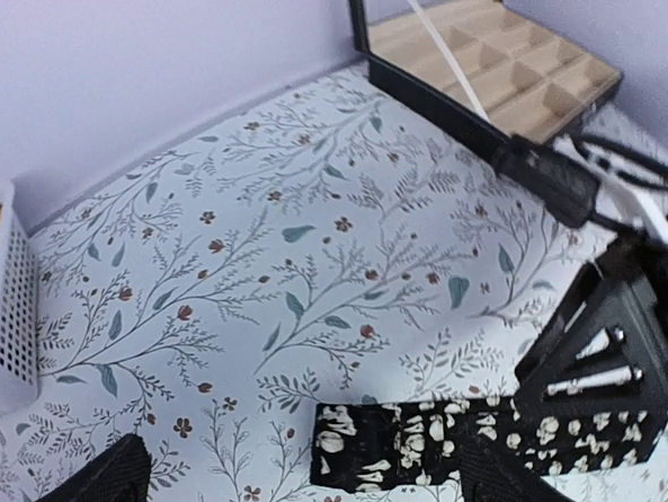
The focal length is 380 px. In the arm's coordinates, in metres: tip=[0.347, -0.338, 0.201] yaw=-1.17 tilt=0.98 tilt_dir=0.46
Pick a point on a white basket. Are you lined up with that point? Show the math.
White basket: pixel (8, 388)
Spot straight below the gripper: (326, 466)
Gap right in the image ≈ -0.275 m
Gap up in the image ≈ 0.034 m
Image right, in the arm's axes = (cos(yaw), sin(yaw)) = (cos(-1.17), sin(-1.17)) = (0.390, -0.921)
Image up, in the arm's axes = (-sin(yaw), cos(yaw)) = (0.921, 0.390)
Move = gap right × image right + gap up × image up = -0.275 × (0.390, -0.921) + 0.034 × (0.921, 0.390) = (-0.076, 0.267) m
Goal = tip + move = (0.347, -0.338) + (-0.076, 0.267) = (0.271, -0.071) m
Distance to move = √((-0.076)² + 0.267²) = 0.278 m
Lined up (within 0.02 m)? 0.278 ≥ 0.02, so no
